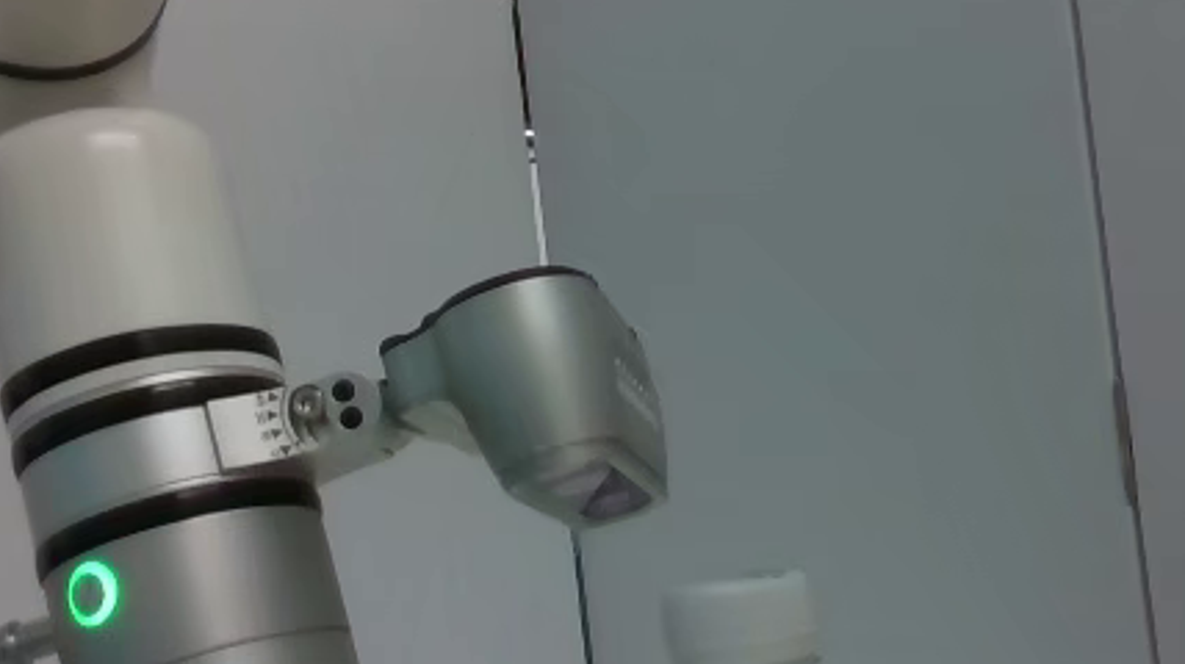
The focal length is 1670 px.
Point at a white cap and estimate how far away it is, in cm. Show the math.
Position in the image: (735, 626)
Opposite edges: (669, 637), (811, 615)
Apparent size = sqrt((811 - 669)**2 + (637 - 615)**2) = 144 px
Real size ~ 3.0 cm
Distance = focal length * real size / apparent size = 1670 * 3.0 / 144 = 34.8 cm
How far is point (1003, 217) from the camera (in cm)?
66.4
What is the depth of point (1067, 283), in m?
0.641
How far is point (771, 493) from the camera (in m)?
0.795
